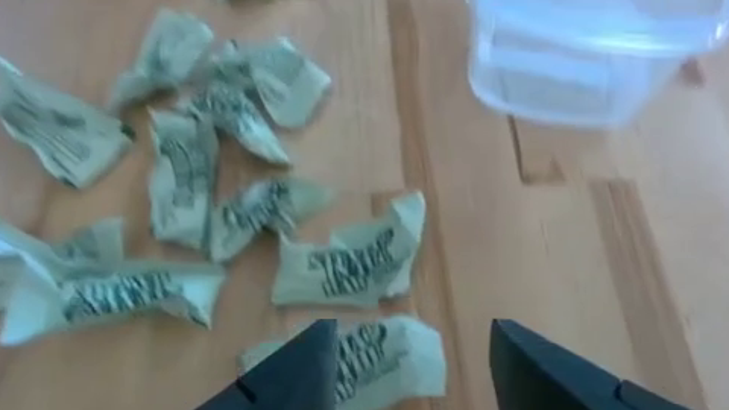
How much left-right adjustment before the fingers are lined up with the Stevia sachet at [350, 360]? Answer in a sentence.
With respect to the gripper tips, the lateral displacement of the Stevia sachet at [350, 360] is 0.019 meters to the left.
Checking: how far is the Stevia sachet at [350, 360] from my camera right now? Answer in a sentence.
The Stevia sachet at [350, 360] has a depth from the camera of 0.148 meters.
Homework: in the wrist camera image, how far above or below the gripper axis is the Stevia sachet at [350, 360]? Answer in a sentence.
In the tool frame, the up-or-down offset from the tool line to the Stevia sachet at [350, 360] is 0.024 meters down.
